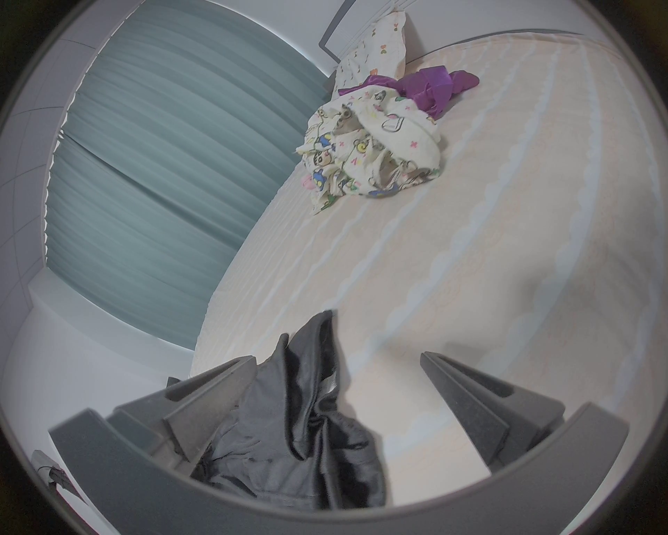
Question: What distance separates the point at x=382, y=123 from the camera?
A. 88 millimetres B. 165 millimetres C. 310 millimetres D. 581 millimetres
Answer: B. 165 millimetres

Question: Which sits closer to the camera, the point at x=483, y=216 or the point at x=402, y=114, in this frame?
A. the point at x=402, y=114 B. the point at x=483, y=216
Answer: B. the point at x=483, y=216

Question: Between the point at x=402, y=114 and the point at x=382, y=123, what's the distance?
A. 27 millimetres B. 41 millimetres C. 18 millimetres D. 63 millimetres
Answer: B. 41 millimetres

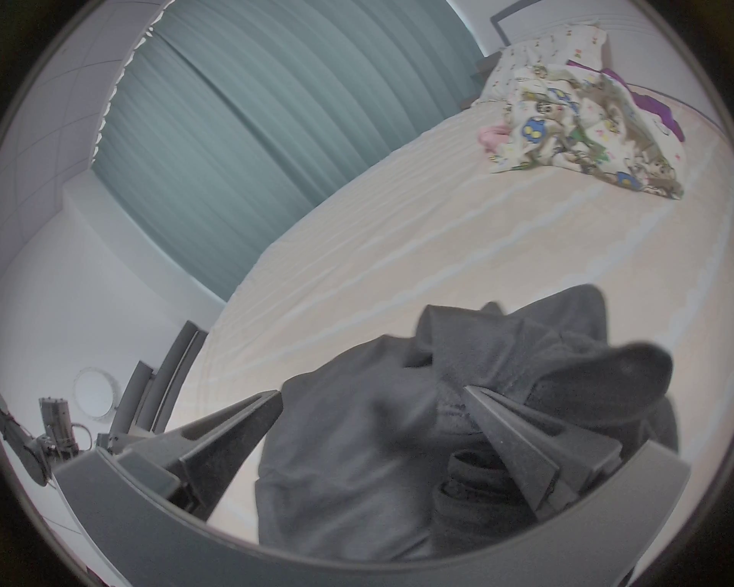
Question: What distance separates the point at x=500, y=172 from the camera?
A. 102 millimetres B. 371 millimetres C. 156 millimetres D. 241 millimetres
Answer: D. 241 millimetres

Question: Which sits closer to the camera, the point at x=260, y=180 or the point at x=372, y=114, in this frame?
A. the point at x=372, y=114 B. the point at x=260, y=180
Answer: A. the point at x=372, y=114

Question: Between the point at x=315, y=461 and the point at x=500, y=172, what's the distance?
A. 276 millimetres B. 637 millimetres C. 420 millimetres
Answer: C. 420 millimetres

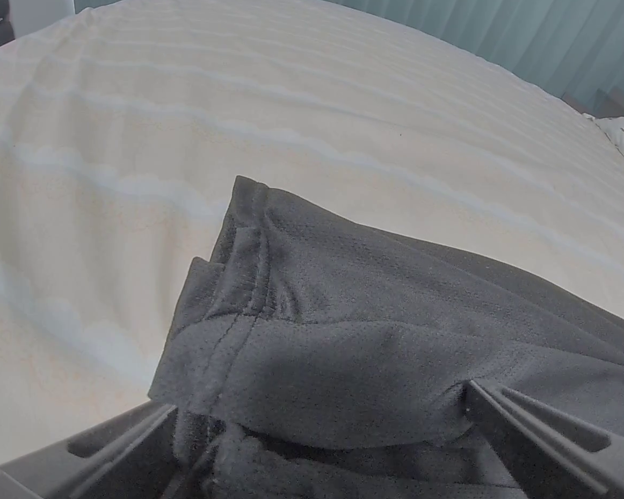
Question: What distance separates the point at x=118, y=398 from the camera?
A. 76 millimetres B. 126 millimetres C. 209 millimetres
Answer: A. 76 millimetres

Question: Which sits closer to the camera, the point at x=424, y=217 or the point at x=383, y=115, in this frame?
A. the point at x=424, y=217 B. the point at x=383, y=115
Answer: A. the point at x=424, y=217

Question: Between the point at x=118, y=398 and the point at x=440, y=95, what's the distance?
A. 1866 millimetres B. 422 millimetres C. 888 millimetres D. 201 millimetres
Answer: B. 422 millimetres

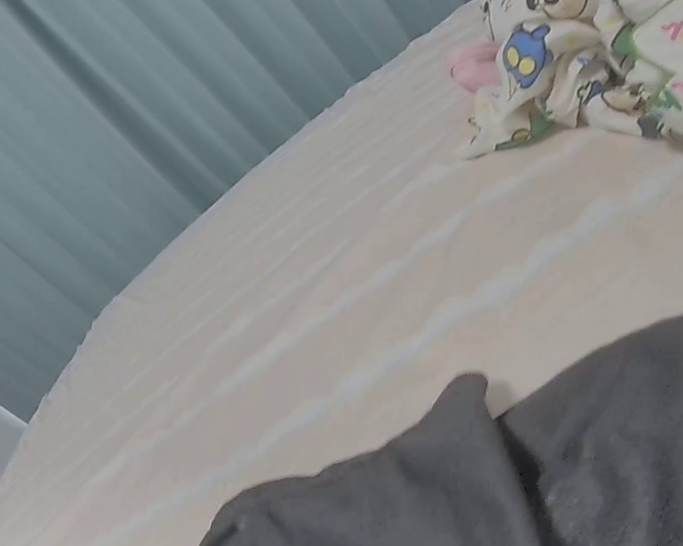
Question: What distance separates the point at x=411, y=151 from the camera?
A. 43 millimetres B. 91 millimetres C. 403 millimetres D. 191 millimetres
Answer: C. 403 millimetres

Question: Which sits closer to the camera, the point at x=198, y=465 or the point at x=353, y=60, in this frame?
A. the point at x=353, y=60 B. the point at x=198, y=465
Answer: B. the point at x=198, y=465

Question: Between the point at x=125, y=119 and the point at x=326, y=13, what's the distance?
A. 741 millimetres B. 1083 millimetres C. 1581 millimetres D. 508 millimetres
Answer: A. 741 millimetres

